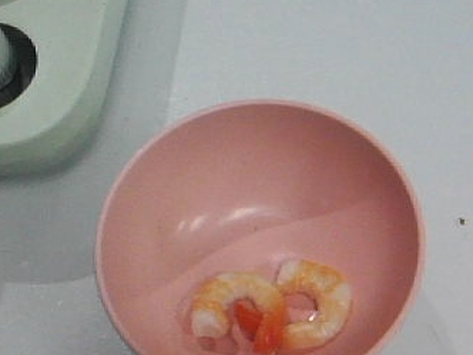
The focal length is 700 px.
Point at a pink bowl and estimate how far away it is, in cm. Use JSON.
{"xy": [252, 184], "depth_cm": 33.8}
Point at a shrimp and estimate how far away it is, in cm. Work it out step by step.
Pixel: (305, 277)
Edge pixels: (314, 263), (314, 347)
Span in pixels = 347 − 263 = 84 px
Real span ≈ 4.0 cm
Depth = focal length × real span ÷ span in pixels = 700 × 4.0 ÷ 84 = 33.3 cm
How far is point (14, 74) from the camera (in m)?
0.322
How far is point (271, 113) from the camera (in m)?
0.314
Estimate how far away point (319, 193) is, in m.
0.334
